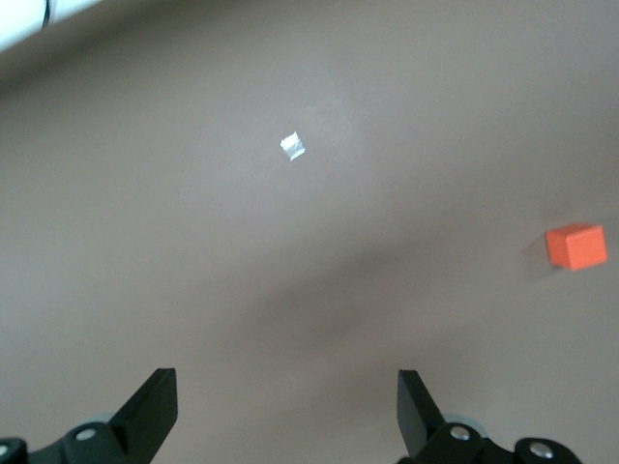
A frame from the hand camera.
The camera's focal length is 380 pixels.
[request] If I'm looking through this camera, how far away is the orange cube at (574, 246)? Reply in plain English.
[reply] The orange cube at (574, 246) sits 502 mm from the camera.
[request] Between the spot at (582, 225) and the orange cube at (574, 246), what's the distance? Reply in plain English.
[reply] From the spot at (582, 225) to the orange cube at (574, 246) it is 45 mm.
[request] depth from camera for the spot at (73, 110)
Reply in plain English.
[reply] Relative to the camera, the spot at (73, 110) sits at a depth of 516 mm.
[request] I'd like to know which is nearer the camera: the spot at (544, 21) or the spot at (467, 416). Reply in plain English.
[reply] From the camera's viewpoint, the closer of the spot at (544, 21) and the spot at (467, 416) is the spot at (544, 21).
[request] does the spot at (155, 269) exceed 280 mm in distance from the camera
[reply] yes
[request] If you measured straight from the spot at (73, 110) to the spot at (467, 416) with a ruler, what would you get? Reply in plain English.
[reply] As the crow flies, the spot at (73, 110) to the spot at (467, 416) is 742 mm.
